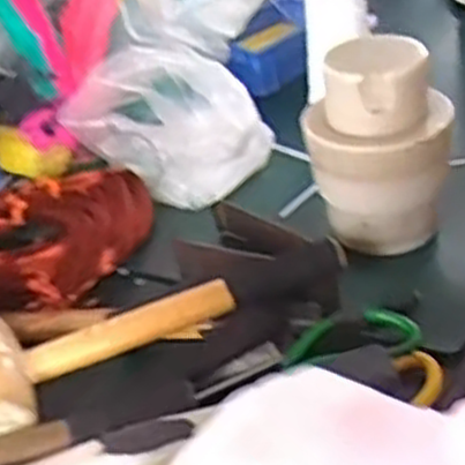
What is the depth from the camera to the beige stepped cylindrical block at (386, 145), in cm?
68.7
